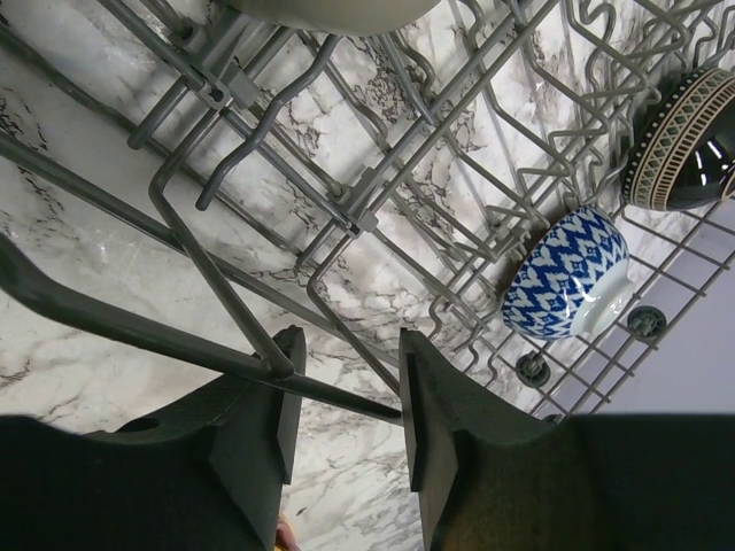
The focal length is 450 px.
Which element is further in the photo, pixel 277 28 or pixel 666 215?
pixel 666 215

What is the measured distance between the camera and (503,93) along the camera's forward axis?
9.05 inches

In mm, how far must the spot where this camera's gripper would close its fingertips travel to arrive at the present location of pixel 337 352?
123

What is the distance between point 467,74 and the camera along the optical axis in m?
0.199

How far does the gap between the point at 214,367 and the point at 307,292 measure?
0.140 metres

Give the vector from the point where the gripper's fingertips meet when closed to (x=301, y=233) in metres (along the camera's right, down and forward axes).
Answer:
(-0.024, -0.040, 0.050)

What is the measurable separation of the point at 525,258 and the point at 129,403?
266 mm

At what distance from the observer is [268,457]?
99 mm

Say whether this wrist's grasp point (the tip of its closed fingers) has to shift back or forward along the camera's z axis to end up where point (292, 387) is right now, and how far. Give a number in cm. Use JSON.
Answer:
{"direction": "back", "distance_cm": 4.7}

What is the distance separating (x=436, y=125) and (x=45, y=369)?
0.620ft

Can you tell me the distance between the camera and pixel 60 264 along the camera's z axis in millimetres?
144

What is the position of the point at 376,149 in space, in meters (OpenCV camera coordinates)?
(0.002, -0.058, 0.199)

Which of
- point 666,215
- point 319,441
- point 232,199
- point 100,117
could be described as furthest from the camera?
point 666,215

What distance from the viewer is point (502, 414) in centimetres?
7.6

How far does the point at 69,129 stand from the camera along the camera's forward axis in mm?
125

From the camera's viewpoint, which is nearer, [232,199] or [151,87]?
[151,87]

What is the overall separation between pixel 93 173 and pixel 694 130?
35.6 centimetres

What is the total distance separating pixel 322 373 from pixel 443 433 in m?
0.210

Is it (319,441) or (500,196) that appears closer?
(500,196)

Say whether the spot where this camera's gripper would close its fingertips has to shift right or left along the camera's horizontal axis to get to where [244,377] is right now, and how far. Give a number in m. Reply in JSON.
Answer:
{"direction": "left", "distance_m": 0.019}

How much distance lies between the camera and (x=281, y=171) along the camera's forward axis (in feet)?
0.572

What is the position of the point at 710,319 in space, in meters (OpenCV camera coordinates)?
(0.531, 0.060, 0.697)

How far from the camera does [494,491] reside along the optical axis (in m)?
0.052

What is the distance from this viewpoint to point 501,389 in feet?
1.701

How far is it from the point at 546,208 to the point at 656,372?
1.761 feet

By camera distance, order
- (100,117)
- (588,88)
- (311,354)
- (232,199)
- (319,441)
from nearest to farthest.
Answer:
(100,117) → (232,199) → (311,354) → (588,88) → (319,441)

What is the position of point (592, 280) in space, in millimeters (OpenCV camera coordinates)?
(155, 0, 314)
